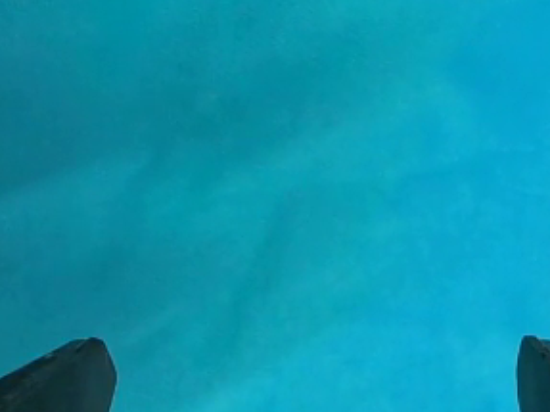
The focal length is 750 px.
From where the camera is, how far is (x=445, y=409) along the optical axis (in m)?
0.280

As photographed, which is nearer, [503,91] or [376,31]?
[376,31]

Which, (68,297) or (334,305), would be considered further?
(334,305)

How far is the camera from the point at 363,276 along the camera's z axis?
233mm

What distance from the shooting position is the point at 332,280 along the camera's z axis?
225 mm

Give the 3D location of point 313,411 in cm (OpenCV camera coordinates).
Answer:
(1.3, 6.7, 24.0)

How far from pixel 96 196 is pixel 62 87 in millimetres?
26

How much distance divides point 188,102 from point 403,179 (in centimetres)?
7.8

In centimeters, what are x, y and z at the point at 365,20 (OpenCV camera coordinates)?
(2.4, -4.9, 20.2)

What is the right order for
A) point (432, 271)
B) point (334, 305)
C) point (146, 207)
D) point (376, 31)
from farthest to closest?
point (432, 271), point (334, 305), point (376, 31), point (146, 207)

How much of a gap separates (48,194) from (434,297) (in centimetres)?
13.8

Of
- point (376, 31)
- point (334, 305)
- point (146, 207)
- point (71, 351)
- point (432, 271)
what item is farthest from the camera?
point (432, 271)

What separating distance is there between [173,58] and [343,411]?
13.3cm

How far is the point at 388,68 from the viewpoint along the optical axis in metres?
0.211

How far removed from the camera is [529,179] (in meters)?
0.262

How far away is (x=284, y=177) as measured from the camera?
0.673 feet

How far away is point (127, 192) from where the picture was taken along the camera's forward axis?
0.180 meters

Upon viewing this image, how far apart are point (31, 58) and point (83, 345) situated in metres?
0.060

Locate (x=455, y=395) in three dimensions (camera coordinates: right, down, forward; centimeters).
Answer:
(7.0, 7.3, 28.0)

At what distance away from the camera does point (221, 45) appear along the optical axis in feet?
0.592

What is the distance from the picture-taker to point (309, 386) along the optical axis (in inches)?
9.23

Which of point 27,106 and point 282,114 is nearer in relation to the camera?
point 27,106

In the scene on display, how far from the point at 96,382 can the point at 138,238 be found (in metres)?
0.049
